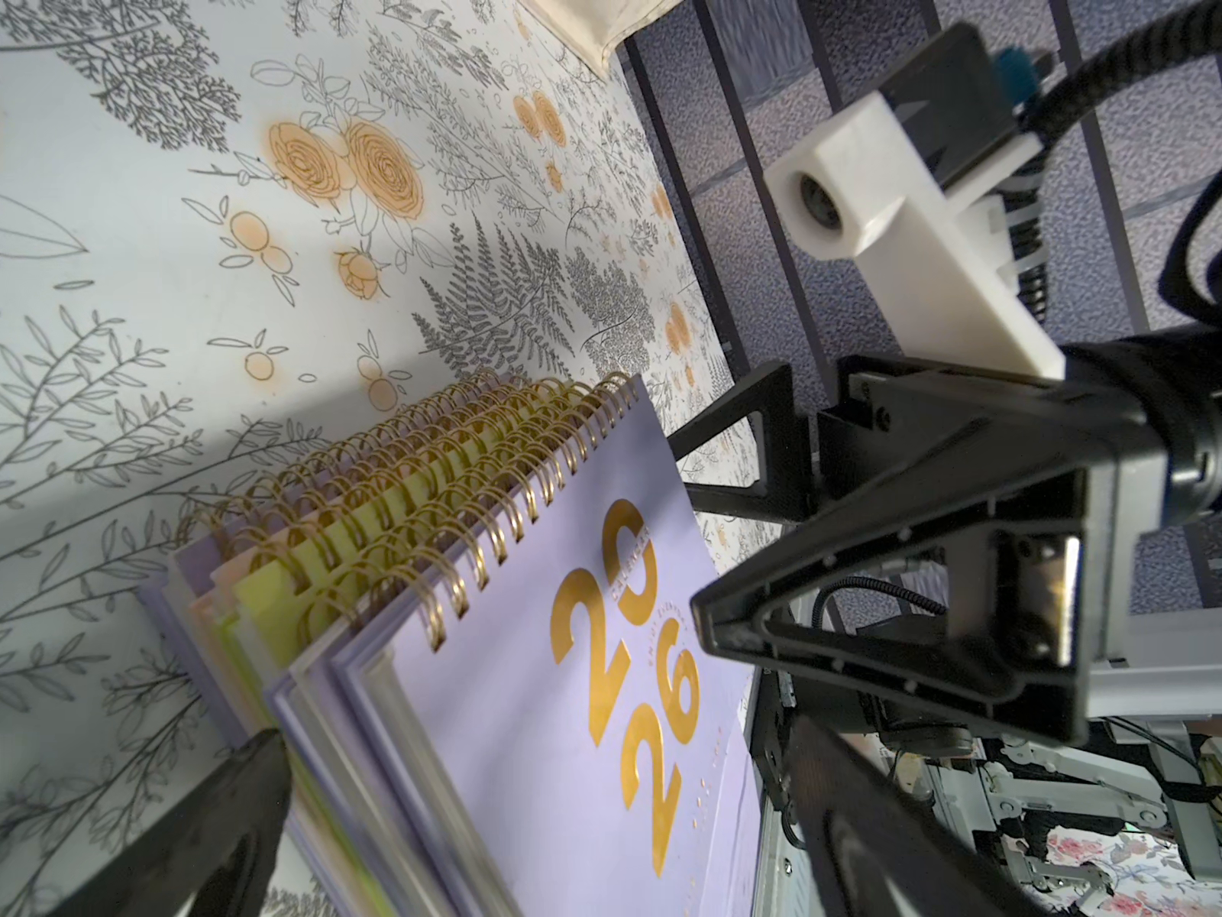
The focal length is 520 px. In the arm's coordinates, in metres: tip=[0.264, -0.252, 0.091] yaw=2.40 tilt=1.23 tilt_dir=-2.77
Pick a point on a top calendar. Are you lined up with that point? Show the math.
Top calendar: at (511, 716)
Spot straight below the gripper: (502, 749)
Gap right in the picture ≈ 0.003 m
Gap up in the picture ≈ 0.006 m
Picture right, in the arm's axes = (cos(yaw), sin(yaw)) = (cos(2.40), sin(2.40)) = (-0.737, 0.675)
Picture up, in the arm's axes = (-sin(yaw), cos(yaw)) = (-0.675, -0.737)
Move = gap right · picture right + gap up · picture up = 0.003 · (-0.737, 0.675) + 0.006 · (-0.675, -0.737) = (-0.006, -0.002) m
Goal = tip + move = (0.264, -0.252) + (-0.006, -0.002) = (0.258, -0.254) m
Distance to move = √((-0.006)² + (-0.002)²) = 0.006 m
Lined up (within 0.02 m)? 0.006 < 0.02, so yes
